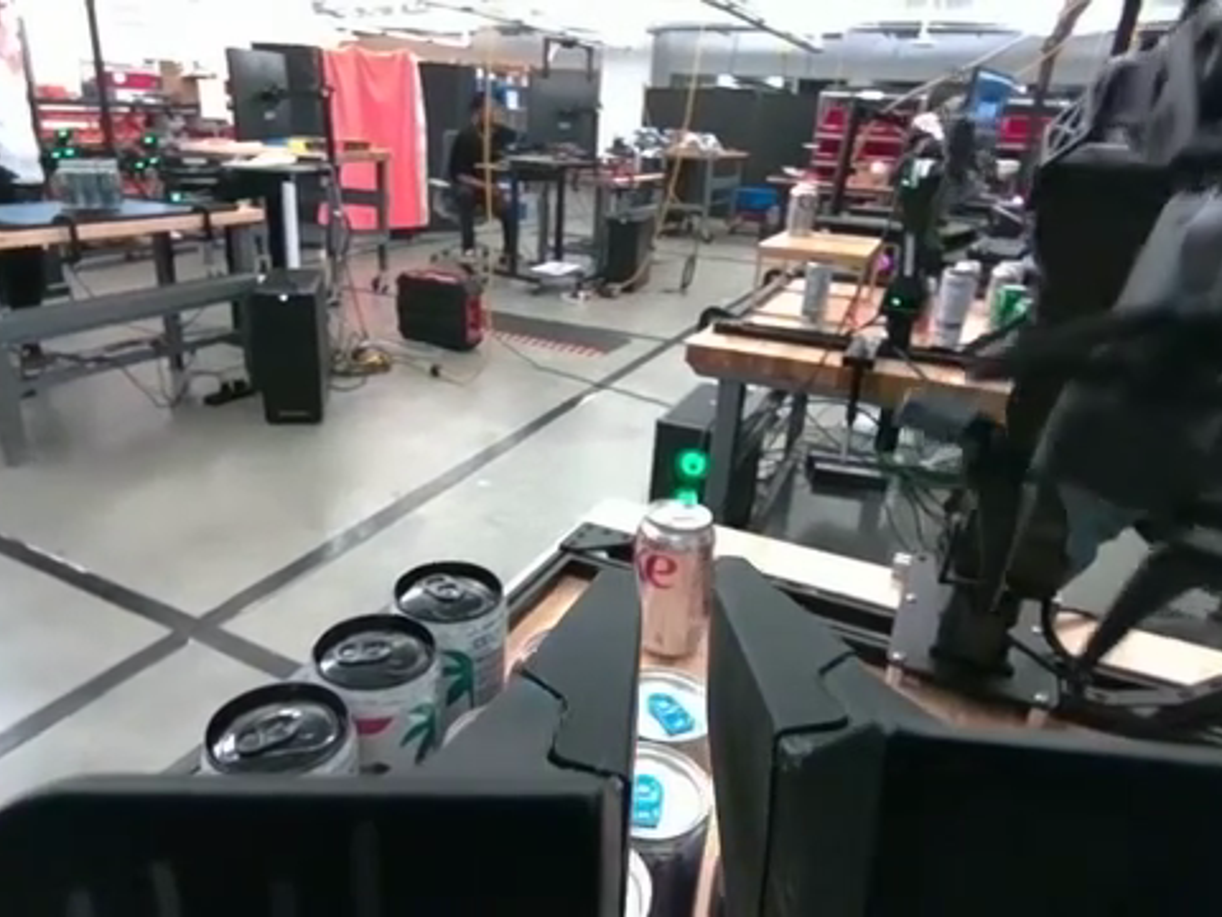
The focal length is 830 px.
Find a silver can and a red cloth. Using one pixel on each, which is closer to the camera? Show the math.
Silver can: at (283, 729), depth ≈ 31.2 cm
Red cloth: at (372, 77), depth ≈ 493.9 cm
Comparison: 31.2 < 493.9
Closer to the camera: silver can
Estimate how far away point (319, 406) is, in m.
3.681
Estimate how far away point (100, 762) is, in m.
1.746
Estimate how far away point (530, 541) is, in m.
2.758
